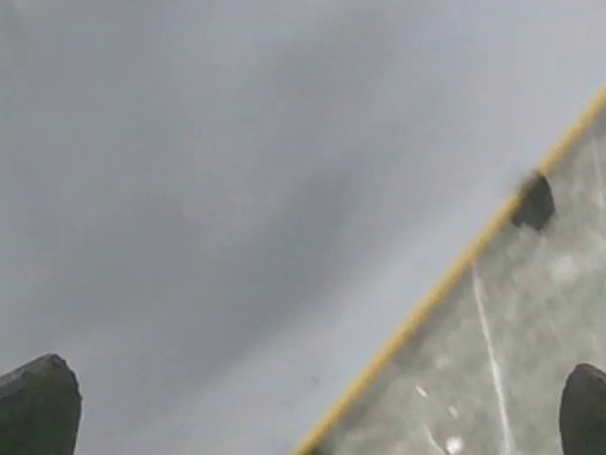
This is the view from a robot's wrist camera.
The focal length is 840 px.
Prompt: Q: distance between the surface at [269, 327] and the surface at [35, 133]? Measure in cm.
Response: 11.0 cm

Prompt: Any idea how far the surface at [70, 166] is from the surface at [24, 255]? Measure in cm.
Response: 2.3 cm

Prompt: Which is closer: the surface at [542, 407], the surface at [70, 166]?
Response: the surface at [70, 166]

Prompt: Say which is nearer to the lens: the surface at [269, 327] or the surface at [370, 422].
Response: the surface at [269, 327]

Prompt: Pick the farther one: the surface at [237, 133] or the surface at [35, 133].
Response: the surface at [237, 133]

